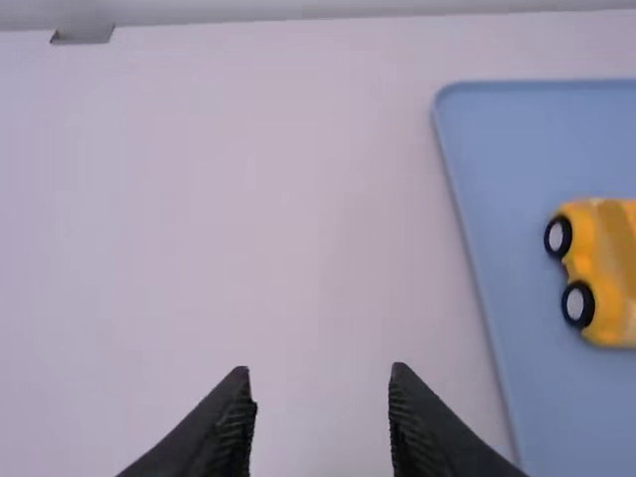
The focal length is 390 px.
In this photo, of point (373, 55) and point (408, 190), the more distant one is point (373, 55).
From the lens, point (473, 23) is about 43 centimetres away.
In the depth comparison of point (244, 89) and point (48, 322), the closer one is point (48, 322).
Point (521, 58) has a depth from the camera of 40 centimetres.
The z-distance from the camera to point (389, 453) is 21 centimetres.
